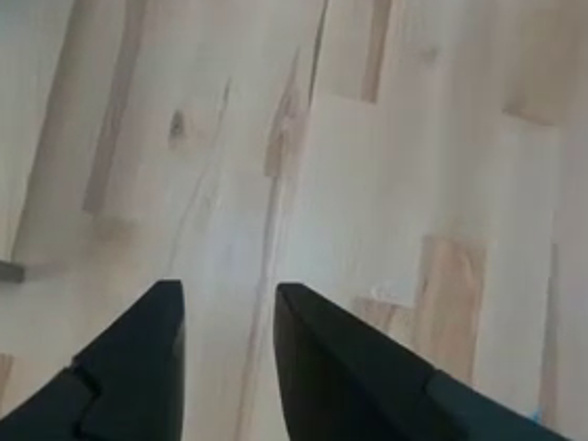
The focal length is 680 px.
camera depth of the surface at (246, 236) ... 45.3 cm.
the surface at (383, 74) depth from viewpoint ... 49.3 cm.
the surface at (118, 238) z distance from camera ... 43.3 cm.
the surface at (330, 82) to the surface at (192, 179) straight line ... 12.0 cm.
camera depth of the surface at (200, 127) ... 45.7 cm.
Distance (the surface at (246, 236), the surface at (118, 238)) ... 8.4 cm.
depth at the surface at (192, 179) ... 45.0 cm.
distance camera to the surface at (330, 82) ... 48.3 cm.
